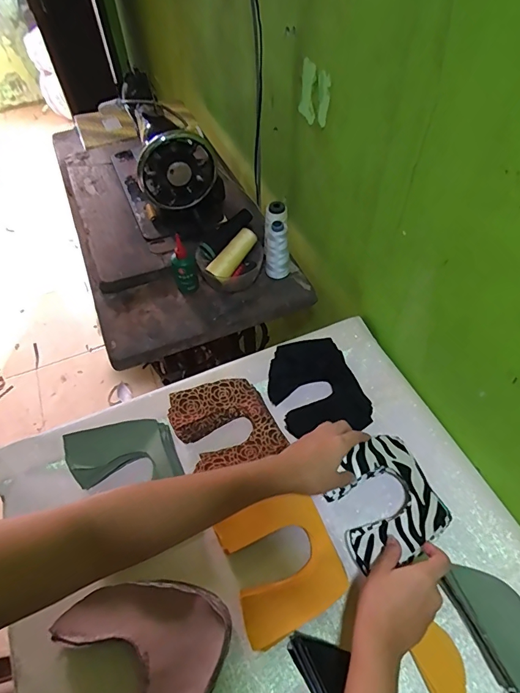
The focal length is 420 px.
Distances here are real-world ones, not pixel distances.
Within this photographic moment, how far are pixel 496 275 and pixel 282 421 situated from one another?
342mm

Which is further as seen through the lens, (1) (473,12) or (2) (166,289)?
(2) (166,289)

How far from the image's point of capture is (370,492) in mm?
565

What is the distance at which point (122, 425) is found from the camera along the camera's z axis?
58.3 centimetres

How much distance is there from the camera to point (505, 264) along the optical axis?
16.99 inches

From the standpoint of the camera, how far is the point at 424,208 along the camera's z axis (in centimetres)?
51.1

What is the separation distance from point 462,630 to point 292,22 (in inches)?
33.76

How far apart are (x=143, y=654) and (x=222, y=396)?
1.031 feet

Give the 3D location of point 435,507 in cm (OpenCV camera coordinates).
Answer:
(21.1, 19.4, 50.7)

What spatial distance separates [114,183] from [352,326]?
692mm

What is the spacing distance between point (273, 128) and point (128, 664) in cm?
88.1

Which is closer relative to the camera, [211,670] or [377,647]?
[377,647]

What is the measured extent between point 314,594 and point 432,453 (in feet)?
0.847

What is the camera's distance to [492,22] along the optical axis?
1.181ft

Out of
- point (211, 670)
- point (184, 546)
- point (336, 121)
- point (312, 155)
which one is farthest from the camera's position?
point (312, 155)

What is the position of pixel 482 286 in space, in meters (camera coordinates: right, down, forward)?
(0.248, -0.066, 0.468)

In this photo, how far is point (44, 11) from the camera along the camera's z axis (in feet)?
5.843

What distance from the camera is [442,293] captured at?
20.93 inches

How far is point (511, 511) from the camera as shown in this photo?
53.4 centimetres

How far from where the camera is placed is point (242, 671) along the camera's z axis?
451 mm

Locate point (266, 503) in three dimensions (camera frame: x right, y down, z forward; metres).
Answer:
(0.008, 0.199, 0.531)

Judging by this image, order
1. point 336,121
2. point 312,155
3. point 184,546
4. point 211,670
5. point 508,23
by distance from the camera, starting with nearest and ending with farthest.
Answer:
point 508,23, point 211,670, point 184,546, point 336,121, point 312,155

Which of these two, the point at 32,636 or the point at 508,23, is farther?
the point at 32,636
